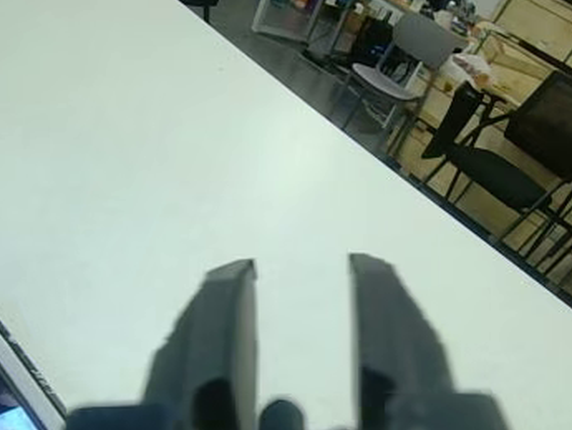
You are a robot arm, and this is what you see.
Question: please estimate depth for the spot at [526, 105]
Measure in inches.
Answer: Approx. 95.6 in

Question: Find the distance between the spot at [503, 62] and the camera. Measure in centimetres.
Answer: Approx. 281.3 cm

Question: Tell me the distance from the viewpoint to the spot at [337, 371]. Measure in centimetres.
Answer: Approx. 30.1 cm

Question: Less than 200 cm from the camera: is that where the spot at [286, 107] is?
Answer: Yes

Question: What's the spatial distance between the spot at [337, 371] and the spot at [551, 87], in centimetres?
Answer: Approx. 250.6 cm

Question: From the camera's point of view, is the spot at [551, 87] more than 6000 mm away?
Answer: No

